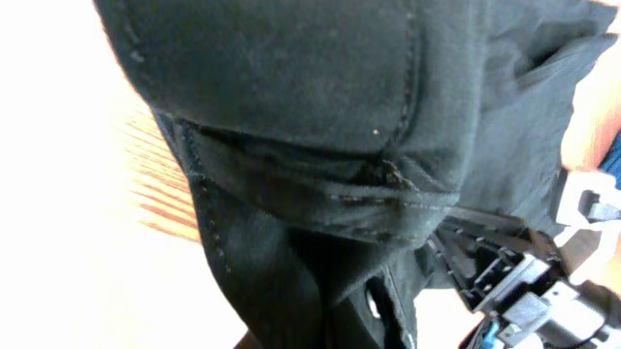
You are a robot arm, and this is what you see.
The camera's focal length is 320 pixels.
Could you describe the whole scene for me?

Dark fabric with visible seams and stitching fills much of the view, folded and bunched, with more dark fabric towards the upper right. Black and metallic mechanical parts, probably a gripper, are at the lower right. Behind it all is a wood-grained surface, with the left side washed out by bright light.

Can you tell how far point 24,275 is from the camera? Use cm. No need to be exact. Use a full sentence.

From the lens, point 24,275 is about 14 cm away.

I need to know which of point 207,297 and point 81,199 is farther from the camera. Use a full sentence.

Comparing point 207,297 with point 81,199, the object at greater depth is point 207,297.

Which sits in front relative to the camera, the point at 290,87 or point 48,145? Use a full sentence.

Depth-wise, of the point at 290,87 and point 48,145, the nearer is the point at 290,87.

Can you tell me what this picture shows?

It shows a close-up of dark, stitched fabric bunched up over a light wooden surface, with black mechanical parts at the lower right.

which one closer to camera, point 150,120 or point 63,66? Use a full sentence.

Of point 150,120 and point 63,66, the lower depth value goes to point 63,66.

